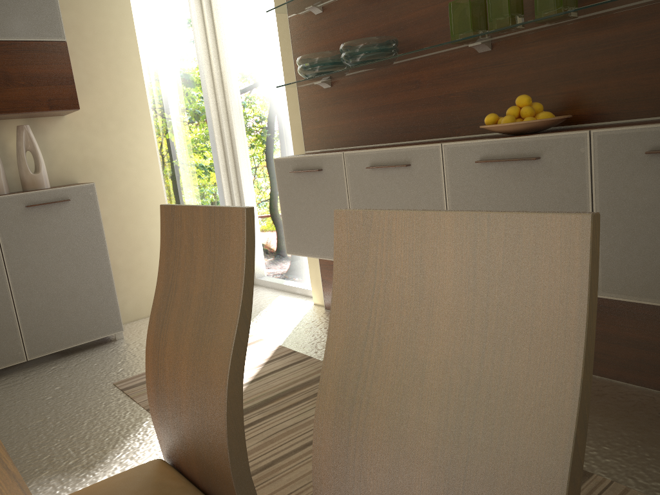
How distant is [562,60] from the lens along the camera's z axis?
2230 millimetres

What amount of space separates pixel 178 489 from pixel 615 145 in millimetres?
1598

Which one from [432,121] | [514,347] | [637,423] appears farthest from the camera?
[432,121]

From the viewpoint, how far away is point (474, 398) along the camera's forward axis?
61 centimetres

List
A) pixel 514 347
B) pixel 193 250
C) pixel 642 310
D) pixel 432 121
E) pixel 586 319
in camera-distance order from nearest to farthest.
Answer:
pixel 586 319 → pixel 514 347 → pixel 193 250 → pixel 642 310 → pixel 432 121

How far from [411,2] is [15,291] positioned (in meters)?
2.67

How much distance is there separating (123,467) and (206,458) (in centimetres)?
130

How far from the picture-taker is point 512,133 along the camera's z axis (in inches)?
85.4

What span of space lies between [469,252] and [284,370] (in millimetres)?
2347

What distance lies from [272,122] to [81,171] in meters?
1.33

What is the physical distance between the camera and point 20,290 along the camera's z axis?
10.8ft

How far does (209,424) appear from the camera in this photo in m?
1.02

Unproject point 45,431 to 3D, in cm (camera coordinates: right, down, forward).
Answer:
(-125, 81, 252)

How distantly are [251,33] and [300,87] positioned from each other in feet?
2.80

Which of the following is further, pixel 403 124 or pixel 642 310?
pixel 403 124

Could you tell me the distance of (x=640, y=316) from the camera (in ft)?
7.24

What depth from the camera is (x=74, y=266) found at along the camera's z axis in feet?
11.4

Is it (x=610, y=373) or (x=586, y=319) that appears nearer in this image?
(x=586, y=319)

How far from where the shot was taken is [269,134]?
13.6 ft

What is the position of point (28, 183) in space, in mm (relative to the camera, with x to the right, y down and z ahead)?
(-1791, -380, 3391)

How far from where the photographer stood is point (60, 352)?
3596mm

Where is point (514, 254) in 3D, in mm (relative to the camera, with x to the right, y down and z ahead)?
(189, 8, 587)

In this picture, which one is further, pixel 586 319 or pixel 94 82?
pixel 94 82
